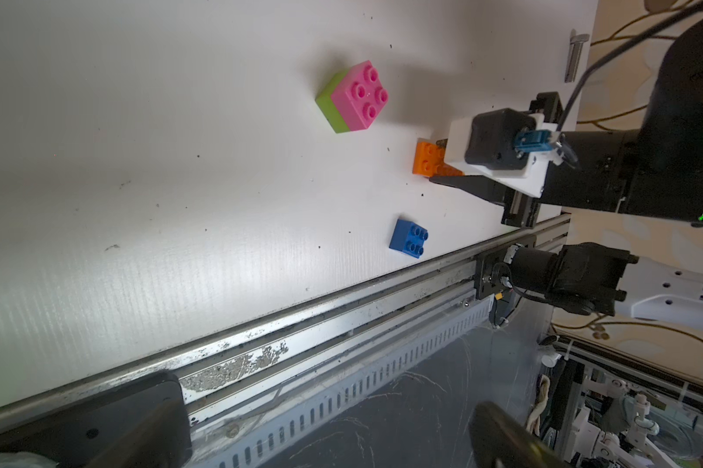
Input: Tell me whether the blue brick at (410, 235) is left or right of the end effector.
Output: Right
Input: Tell me how much farther the gripper must advance to line up with the blue brick at (410, 235). In centimetres, please.
Output: 21.7 centimetres
